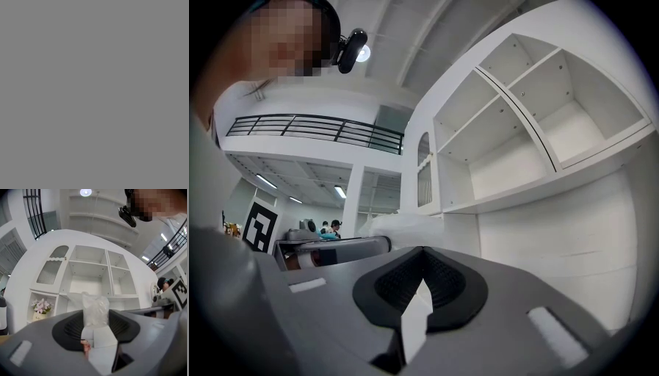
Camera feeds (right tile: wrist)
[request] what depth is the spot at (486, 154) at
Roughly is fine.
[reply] Estimated at 57 cm.
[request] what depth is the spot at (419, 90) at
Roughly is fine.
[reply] Estimated at 324 cm.
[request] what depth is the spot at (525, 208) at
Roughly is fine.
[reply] Estimated at 36 cm.
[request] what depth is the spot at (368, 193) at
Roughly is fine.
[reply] Estimated at 349 cm.
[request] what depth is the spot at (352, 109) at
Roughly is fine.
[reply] Estimated at 243 cm.
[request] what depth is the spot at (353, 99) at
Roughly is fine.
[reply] Estimated at 250 cm.
